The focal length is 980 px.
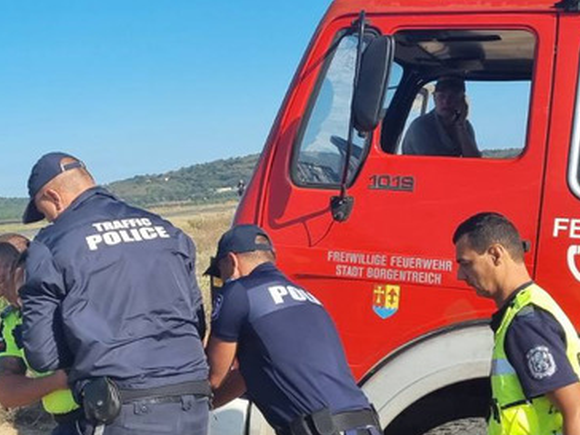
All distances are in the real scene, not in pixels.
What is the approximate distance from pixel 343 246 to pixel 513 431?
1.27 metres

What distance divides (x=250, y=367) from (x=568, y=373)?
112 cm

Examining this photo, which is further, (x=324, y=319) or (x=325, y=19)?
(x=325, y=19)

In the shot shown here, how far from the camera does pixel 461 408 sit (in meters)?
4.44

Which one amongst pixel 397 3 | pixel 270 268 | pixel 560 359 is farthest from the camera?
pixel 397 3

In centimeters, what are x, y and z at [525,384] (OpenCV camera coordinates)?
(75, 54, 325)

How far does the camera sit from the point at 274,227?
14.7 feet

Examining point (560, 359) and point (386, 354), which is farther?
point (386, 354)

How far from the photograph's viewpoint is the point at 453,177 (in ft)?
14.1

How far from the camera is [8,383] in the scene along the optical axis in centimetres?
408

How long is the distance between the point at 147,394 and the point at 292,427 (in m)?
0.55

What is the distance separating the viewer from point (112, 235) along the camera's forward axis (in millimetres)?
3690

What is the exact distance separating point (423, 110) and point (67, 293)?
2255mm

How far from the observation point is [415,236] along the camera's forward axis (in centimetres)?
428

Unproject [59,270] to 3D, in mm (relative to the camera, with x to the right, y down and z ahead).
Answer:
(-863, 195, 3584)

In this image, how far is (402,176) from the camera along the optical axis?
435cm

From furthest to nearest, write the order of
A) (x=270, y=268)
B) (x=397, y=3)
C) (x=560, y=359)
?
(x=397, y=3)
(x=270, y=268)
(x=560, y=359)

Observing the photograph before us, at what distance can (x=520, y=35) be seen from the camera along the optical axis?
4.36m

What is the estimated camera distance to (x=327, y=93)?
4.49 meters

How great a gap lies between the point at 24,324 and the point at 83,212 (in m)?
0.49

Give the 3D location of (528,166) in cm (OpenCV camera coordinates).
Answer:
(96, -20, 422)

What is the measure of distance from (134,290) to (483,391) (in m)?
1.65

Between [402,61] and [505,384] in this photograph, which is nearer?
[505,384]
